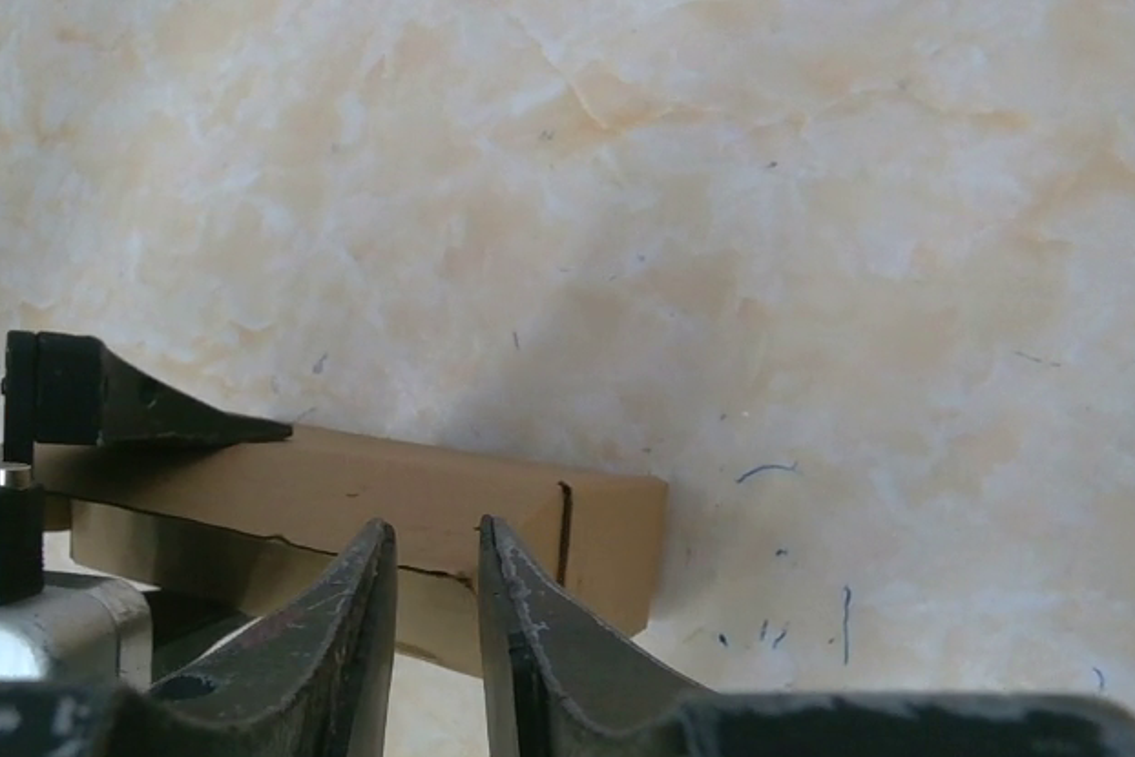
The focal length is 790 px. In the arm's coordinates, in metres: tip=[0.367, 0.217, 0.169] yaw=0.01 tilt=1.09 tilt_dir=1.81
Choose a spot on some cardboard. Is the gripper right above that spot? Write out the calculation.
Cardboard: pixel (229, 524)
Going straight down, the gripper lands at: (613, 549)
Error right in the image ≈ -0.074 m
Error up in the image ≈ 0.004 m
Image right, in the arm's axes = (cos(yaw), sin(yaw)) = (cos(0.01), sin(0.01)) = (1.000, 0.010)
Image up, in the arm's axes = (-sin(yaw), cos(yaw)) = (-0.010, 1.000)
Move = error right × image right + error up × image up = -0.074 × (1.000, 0.010) + 0.004 × (-0.010, 1.000) = (-0.074, 0.003) m
New position = tip + move = (0.367, 0.217) + (-0.074, 0.003) = (0.293, 0.220) m
Distance to move = √((-0.074)² + 0.003²) = 0.074 m
Lined up (within 0.02 m)? 0.074 ≥ 0.02, so no
